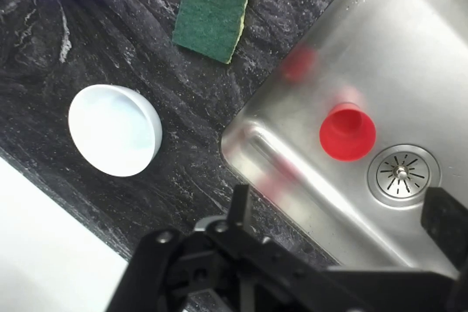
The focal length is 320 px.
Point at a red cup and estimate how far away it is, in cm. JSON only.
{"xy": [348, 131], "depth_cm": 52.4}
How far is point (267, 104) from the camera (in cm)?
52.0
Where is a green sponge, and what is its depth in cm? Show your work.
Pixel: (210, 18)
Edge pixels: (177, 15), (241, 33)
Size in pixels = √((241 − 177)² + (33 − 15)²) = 66 px
Actual size ≈ 7.4 cm
Depth = focal length × actual size / size in pixels = 320 × 7.4 / 66 = 35.9 cm
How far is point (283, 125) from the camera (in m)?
0.531
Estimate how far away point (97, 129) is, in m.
0.423
